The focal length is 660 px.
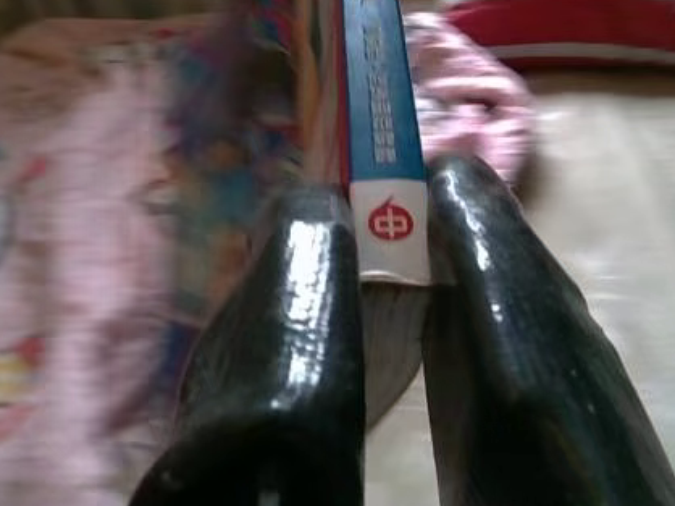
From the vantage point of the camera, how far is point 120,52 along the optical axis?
1109 mm

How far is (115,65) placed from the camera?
1048 mm

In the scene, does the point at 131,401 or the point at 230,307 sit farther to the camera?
the point at 131,401

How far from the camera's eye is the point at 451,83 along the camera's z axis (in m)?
0.89

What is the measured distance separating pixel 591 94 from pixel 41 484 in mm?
826

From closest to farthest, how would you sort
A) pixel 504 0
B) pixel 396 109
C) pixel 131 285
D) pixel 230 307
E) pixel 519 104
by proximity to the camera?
pixel 230 307
pixel 396 109
pixel 131 285
pixel 519 104
pixel 504 0

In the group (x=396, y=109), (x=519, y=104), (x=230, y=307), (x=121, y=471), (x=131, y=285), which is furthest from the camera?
(x=519, y=104)

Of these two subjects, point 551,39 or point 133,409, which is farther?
point 551,39

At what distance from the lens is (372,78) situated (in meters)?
0.10

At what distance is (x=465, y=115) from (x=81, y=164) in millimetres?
498

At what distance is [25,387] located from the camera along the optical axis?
1.842 ft

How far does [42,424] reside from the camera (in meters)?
0.43

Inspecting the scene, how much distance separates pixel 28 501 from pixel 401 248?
397 mm

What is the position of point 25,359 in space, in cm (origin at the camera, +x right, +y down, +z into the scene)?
(-27.9, 9.4, 58.4)

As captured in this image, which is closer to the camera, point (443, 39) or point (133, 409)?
point (133, 409)

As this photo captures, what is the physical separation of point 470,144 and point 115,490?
51.4 centimetres

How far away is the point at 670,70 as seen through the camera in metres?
0.92

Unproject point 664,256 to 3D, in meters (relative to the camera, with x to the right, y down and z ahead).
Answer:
(0.329, 0.003, 0.638)

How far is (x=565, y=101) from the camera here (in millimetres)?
897

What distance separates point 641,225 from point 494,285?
27.09 inches

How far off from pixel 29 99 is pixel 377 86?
1.07m

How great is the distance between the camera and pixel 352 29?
0.344 ft

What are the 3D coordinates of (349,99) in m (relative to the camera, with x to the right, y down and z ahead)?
(0.002, -0.023, 0.094)
